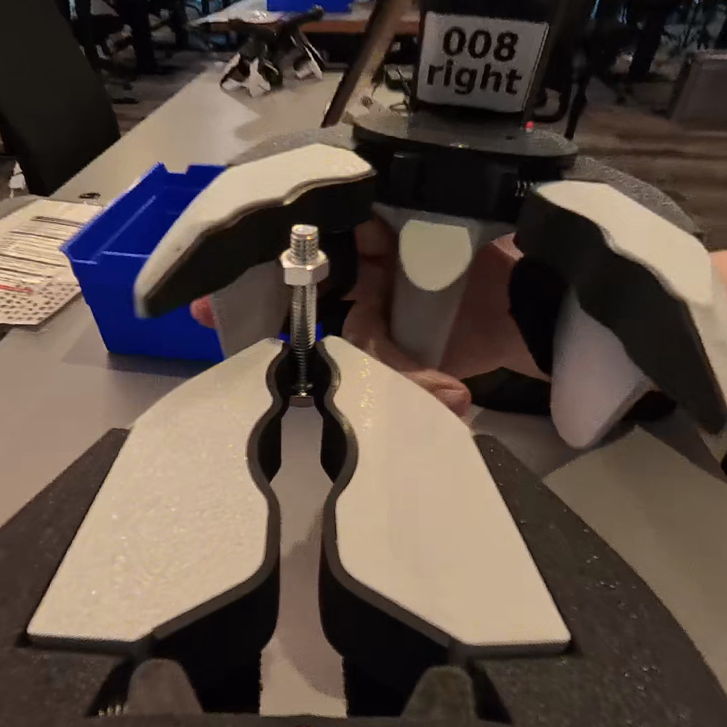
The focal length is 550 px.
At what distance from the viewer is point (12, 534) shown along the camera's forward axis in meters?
0.070

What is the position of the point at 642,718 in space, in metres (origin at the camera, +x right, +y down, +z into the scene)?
(0.028, 0.037, 0.060)

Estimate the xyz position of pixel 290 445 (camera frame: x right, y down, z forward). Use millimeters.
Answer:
(-56, 59, 395)

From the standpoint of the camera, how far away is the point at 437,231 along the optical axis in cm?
17.9

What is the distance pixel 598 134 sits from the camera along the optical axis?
3685mm

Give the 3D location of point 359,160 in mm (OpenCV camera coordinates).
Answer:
(-3, -59, 163)

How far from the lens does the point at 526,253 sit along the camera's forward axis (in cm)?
15.4

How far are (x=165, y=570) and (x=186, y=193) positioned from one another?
0.570 m

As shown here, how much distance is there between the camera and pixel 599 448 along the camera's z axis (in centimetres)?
41.8

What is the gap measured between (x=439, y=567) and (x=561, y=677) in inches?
0.70

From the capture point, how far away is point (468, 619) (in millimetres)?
67

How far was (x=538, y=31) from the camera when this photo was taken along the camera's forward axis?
0.186 meters

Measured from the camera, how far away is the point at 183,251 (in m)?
0.108

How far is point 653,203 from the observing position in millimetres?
152

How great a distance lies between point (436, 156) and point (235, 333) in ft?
0.268
